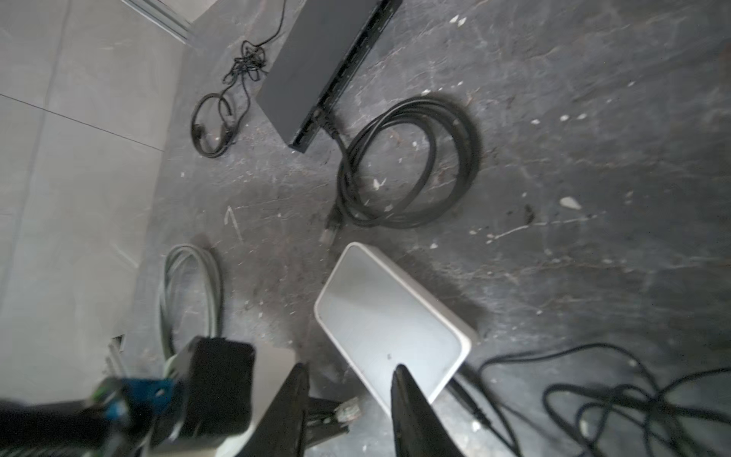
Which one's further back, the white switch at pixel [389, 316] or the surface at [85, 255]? the surface at [85, 255]
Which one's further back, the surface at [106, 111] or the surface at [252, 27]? the surface at [106, 111]
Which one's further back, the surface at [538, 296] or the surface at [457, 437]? the surface at [538, 296]
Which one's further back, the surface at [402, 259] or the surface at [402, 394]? the surface at [402, 259]
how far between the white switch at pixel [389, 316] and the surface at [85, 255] 28.4 in
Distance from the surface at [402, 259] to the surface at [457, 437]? 5.4 in
